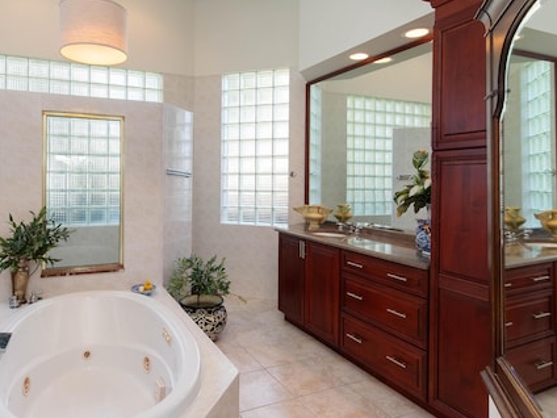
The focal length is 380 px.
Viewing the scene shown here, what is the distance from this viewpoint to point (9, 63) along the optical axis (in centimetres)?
344

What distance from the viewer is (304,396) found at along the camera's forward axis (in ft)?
8.33

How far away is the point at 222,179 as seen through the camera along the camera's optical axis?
4.38 meters

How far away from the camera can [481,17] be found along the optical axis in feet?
4.40

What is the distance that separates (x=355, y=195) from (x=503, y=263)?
7.35 feet

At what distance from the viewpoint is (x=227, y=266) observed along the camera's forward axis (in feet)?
14.5

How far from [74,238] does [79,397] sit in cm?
122

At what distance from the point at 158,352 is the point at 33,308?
3.07 feet

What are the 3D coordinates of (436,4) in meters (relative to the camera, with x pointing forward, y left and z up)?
(2.22, -0.89, 1.17)

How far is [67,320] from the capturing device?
2572 mm

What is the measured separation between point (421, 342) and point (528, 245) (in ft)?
4.70

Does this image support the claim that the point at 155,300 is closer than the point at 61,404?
No

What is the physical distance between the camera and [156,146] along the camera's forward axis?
313 cm

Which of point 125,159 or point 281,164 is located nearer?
point 125,159

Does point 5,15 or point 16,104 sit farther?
point 5,15

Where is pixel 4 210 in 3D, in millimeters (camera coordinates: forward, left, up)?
(2571, 2037, -18)

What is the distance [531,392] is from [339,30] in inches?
112

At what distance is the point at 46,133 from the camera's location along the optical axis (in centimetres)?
272

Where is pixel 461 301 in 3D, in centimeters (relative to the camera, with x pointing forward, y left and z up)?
(219, -94, -48)

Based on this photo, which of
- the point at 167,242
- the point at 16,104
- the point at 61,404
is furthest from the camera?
the point at 167,242

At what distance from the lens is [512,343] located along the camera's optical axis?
1.23m

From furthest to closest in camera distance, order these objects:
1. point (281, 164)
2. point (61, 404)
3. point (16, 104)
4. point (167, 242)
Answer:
point (281, 164) → point (167, 242) → point (16, 104) → point (61, 404)

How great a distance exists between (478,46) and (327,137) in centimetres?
182
